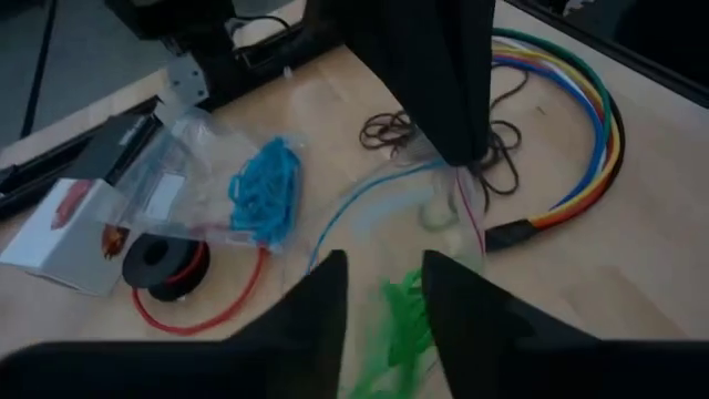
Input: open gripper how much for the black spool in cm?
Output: 7.2 centimetres
